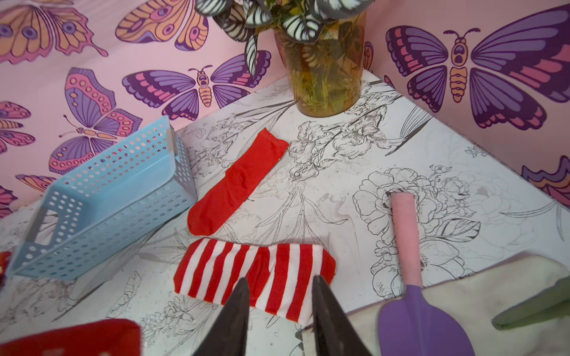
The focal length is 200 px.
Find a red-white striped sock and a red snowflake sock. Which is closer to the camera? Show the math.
Red-white striped sock: pixel (280, 268), depth: about 25.1 cm
Red snowflake sock: pixel (212, 210), depth: about 35.7 cm
Depths: 25.1 < 35.7
Answer: red-white striped sock
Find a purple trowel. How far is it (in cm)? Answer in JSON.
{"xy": [418, 329], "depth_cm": 18.6}
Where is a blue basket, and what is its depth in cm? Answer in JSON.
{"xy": [131, 188], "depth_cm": 47.4}
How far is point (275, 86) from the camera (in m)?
0.54
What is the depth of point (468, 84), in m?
0.30
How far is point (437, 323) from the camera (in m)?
0.19
